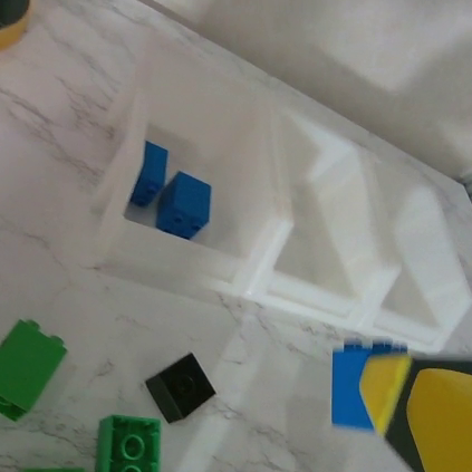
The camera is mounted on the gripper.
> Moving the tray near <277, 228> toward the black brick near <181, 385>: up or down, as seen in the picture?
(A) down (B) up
(A)
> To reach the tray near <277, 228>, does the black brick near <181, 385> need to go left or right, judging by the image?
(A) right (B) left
(A)
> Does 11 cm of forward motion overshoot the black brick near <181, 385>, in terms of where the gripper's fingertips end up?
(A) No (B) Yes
(A)
